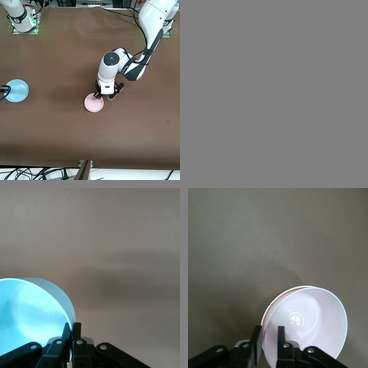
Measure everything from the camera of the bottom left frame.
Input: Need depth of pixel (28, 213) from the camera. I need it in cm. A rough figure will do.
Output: 36
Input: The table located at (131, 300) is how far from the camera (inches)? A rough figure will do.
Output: 17
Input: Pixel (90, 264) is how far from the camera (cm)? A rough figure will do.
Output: 39
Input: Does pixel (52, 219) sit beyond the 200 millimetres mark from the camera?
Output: yes
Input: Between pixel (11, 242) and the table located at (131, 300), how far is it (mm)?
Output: 369
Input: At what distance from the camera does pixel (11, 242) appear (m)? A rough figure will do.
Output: 0.38
